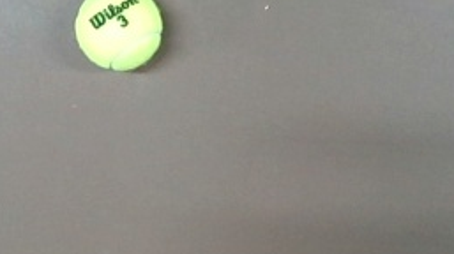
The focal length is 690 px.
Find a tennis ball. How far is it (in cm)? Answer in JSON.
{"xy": [121, 27], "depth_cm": 52.3}
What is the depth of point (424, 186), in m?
0.594
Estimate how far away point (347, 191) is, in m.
0.597
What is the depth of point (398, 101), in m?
0.584
